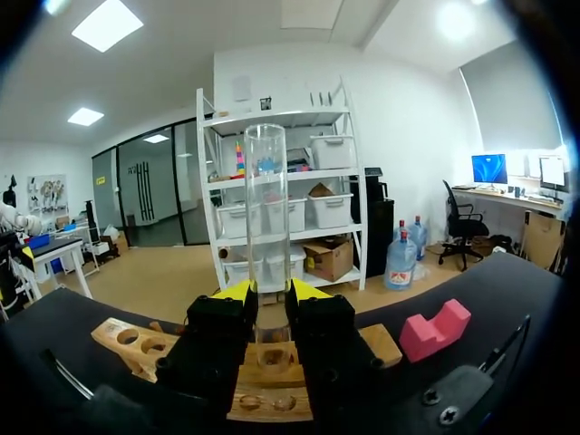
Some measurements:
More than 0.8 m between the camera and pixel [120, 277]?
Yep.

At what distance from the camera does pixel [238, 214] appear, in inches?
51.0 in.

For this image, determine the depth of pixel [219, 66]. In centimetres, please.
154.0 cm.

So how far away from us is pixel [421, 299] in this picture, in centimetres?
20.9 cm.

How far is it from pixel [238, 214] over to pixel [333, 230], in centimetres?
67.2 cm.

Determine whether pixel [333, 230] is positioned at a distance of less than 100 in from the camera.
Yep.

